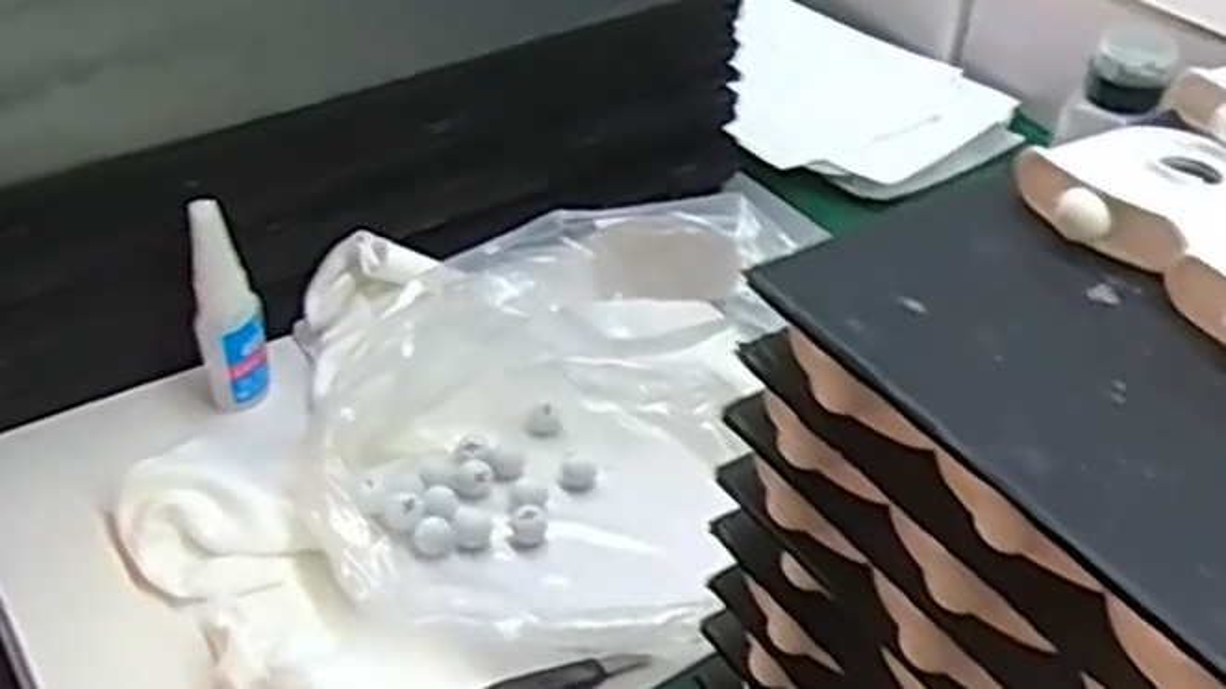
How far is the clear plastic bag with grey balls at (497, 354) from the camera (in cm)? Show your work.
Edge pixels: (297, 325), (783, 321)
Physical size ≈ 21.5 cm
Size in the image = √((783 - 297)² + (325 - 321)²) = 486 px
Focal length ≈ 1250 px
Depth = focal length · physical size / size in the image = 1250 · 21.5 / 486 = 55.3 cm
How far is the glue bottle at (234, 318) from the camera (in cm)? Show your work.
Edge pixels: (211, 199), (241, 410)
Physical size ≈ 9.9 cm
Size in the image = √((241 - 211)² + (410 - 199)²) = 213 px
Depth = focal length · physical size / size in the image = 1250 · 9.9 / 213 = 58.1 cm
